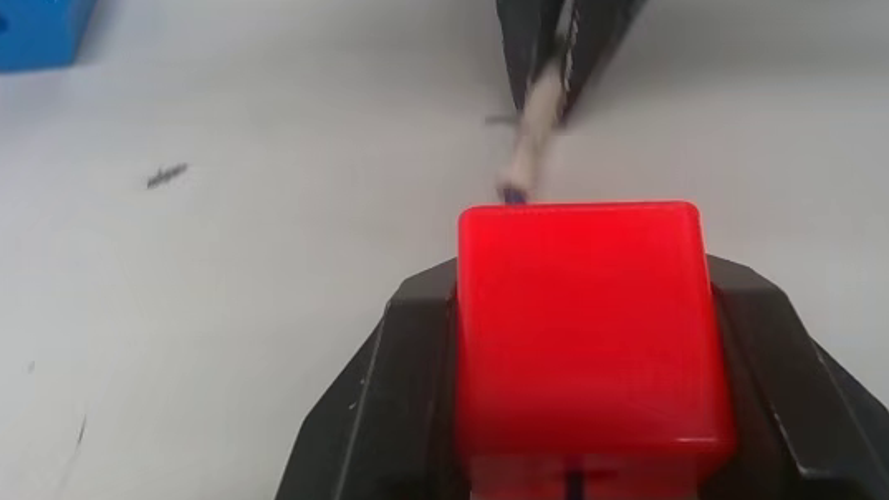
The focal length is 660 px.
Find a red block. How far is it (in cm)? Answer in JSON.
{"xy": [590, 371], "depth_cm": 6.9}
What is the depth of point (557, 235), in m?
0.076
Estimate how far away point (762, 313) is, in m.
0.072
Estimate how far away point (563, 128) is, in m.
0.118
